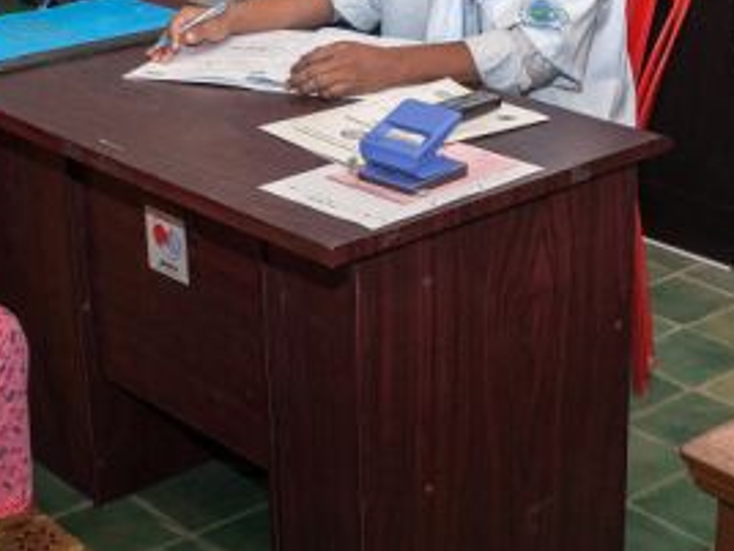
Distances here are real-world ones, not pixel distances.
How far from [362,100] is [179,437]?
3.02 ft

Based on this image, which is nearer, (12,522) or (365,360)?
(365,360)

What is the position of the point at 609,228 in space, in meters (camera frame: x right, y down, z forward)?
(0.34, -0.07, 2.40)

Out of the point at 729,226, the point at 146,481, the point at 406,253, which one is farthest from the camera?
the point at 729,226

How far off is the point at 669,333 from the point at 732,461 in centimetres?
207

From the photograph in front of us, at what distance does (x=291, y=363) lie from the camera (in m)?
2.34

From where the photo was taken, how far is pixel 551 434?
2.47 m

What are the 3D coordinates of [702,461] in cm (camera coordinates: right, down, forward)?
(31, 17, 163)

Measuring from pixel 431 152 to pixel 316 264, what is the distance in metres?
0.21

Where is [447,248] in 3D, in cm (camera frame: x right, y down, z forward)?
(10, -4, 220)

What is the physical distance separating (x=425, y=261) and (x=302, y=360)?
0.24 metres

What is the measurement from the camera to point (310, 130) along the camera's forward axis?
2392mm

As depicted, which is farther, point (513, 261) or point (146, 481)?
point (146, 481)

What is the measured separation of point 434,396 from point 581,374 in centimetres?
29

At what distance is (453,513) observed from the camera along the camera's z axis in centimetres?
238

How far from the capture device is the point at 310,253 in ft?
6.61

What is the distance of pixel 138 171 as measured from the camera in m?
2.29

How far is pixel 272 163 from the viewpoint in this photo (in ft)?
7.49

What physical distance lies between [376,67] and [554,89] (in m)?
0.52

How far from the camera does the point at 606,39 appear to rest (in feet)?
9.56

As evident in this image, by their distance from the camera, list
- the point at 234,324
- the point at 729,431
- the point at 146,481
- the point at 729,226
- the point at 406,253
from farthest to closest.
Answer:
the point at 729,226 > the point at 146,481 > the point at 234,324 > the point at 406,253 > the point at 729,431

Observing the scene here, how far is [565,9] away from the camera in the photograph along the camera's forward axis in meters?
2.72

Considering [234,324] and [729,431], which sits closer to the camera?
[729,431]
